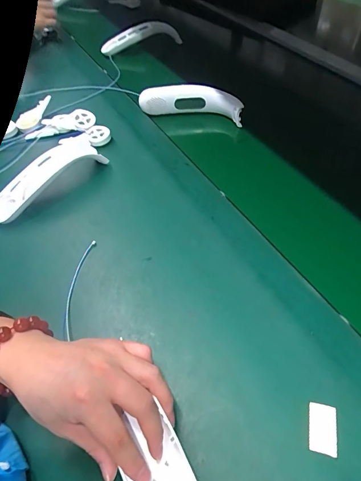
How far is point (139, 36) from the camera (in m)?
0.834
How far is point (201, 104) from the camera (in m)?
0.608
